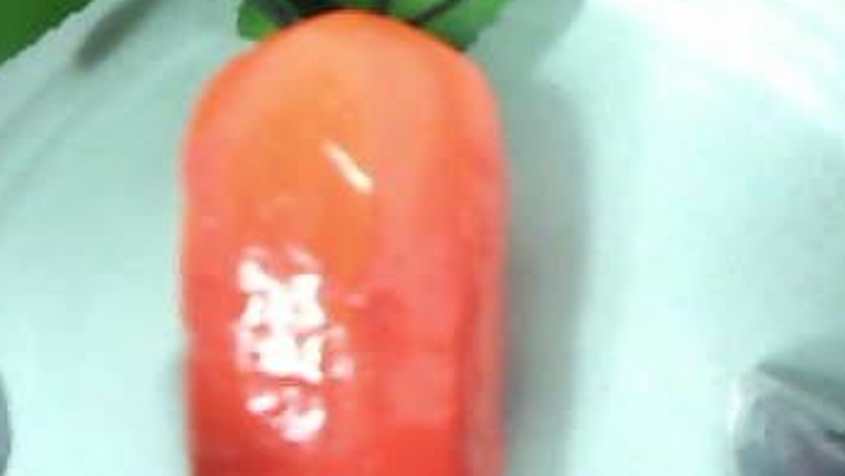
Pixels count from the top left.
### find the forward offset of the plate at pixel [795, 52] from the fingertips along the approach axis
About 26 millimetres.

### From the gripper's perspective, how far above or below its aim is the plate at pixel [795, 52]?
Up: 38 millimetres.

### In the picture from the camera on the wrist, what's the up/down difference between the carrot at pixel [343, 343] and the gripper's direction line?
Up: 16 millimetres.

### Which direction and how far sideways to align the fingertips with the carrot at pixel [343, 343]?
Left: 3 millimetres.

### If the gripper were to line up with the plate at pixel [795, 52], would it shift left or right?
Right.

